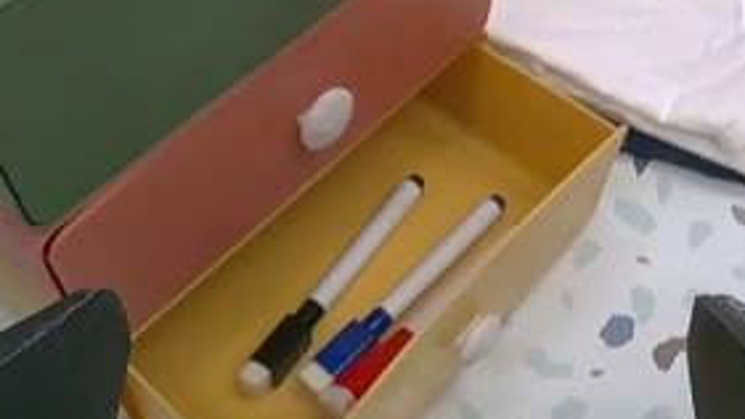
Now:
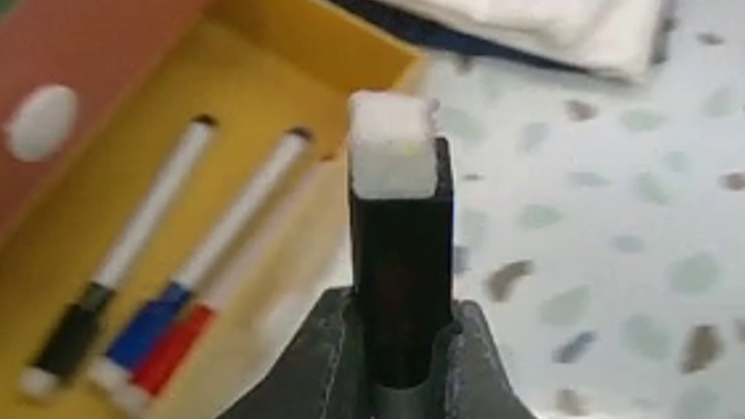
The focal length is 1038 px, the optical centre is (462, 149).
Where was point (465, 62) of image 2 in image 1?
[640, 164]
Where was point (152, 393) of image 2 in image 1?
[356, 395]
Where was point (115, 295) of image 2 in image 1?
[327, 313]
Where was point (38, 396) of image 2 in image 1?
[253, 387]
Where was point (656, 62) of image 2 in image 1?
out of view
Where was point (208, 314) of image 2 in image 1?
[408, 335]
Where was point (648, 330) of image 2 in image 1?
out of view
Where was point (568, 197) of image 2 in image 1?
[730, 287]
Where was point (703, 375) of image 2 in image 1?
out of view
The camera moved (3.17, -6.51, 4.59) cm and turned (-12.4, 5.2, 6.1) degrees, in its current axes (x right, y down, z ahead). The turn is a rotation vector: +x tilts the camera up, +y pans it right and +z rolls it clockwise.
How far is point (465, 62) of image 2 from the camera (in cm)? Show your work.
Same point in image 1: (640, 164)
Lens distortion: small
With the camera's turn undone = (640, 164) rotated by (12.4, -5.2, -6.1) degrees = (535, -77)
Parallax in y = -77 - 62 = -139 px
Pixels from centre = -77 - 149 = -226 px
Depth = (focal length * move down - pixels from centre * move ahead) / parallax = (1038 * (-6.51) - (-226) * 4.59) / (-139) = (-6757.38 - (-1037.34)) / (-139) = -5720.04 / (-139) = 41.2 cm
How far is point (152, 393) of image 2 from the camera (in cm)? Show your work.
Same point in image 1: (356, 395)
Lens distortion: small
With the camera's turn undone = (356, 395) rotated by (12.4, -5.2, -6.1) degrees = (278, 182)
Parallax in y = 182 - 393 = -211 px
Pixels from centre = 182 - 149 = 33 px
Depth = (focal length * move down - pixels from centre * move ahead) / parallax = (1038 * (-6.51) - 33 * 4.59) / (-211) = (-6757.38 - 151.47) / (-211) = -6908.85 / (-211) = 32.7 cm
